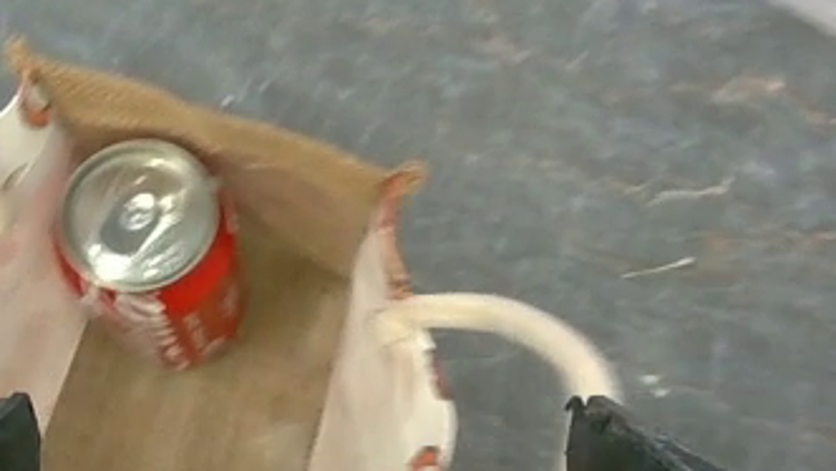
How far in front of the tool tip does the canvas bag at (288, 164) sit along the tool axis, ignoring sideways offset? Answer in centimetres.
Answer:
Something like 15.9 centimetres.
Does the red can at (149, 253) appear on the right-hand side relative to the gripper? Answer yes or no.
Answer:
no
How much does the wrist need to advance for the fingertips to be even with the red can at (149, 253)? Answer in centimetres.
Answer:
About 14.3 centimetres.
